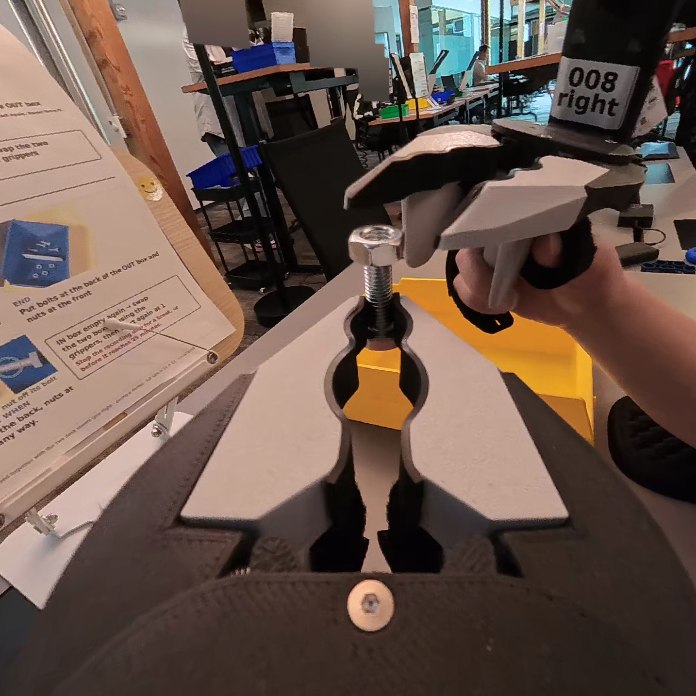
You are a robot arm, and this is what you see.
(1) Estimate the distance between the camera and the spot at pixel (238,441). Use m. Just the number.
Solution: 0.08
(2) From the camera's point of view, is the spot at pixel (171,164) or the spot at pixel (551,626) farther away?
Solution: spot at pixel (171,164)
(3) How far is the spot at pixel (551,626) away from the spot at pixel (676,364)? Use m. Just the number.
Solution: 0.29
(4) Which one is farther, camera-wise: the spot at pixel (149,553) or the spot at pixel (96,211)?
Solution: spot at pixel (96,211)
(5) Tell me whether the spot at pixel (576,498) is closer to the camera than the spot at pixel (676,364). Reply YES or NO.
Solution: YES
